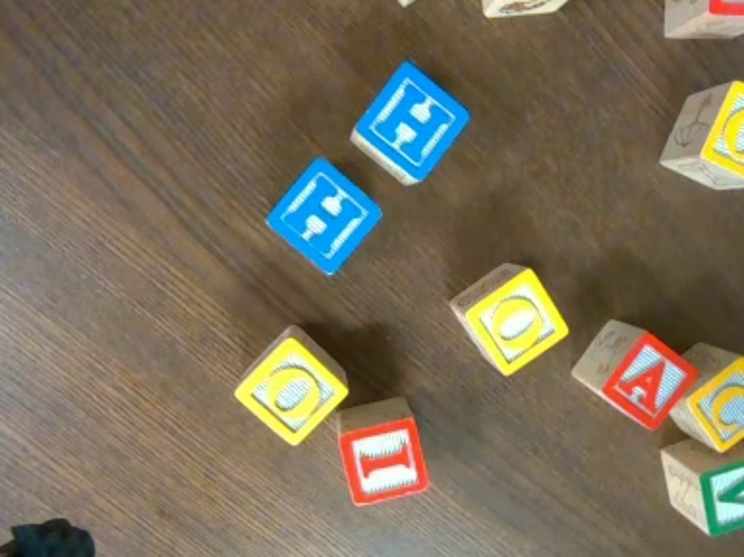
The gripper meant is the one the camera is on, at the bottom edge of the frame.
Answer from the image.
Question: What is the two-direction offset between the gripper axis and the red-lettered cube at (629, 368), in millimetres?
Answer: The gripper should go 89 mm right and 48 mm down.

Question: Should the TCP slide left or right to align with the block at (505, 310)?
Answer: Hmm, right.

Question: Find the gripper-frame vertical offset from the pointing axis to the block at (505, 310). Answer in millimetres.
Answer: The TCP, moving up or down in the gripper's frame to center on the block at (505, 310), needs to go 24 mm down.

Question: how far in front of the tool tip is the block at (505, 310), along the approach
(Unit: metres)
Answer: Close to 0.143 m.

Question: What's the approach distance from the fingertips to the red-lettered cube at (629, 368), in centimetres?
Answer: 14.1 cm ahead.

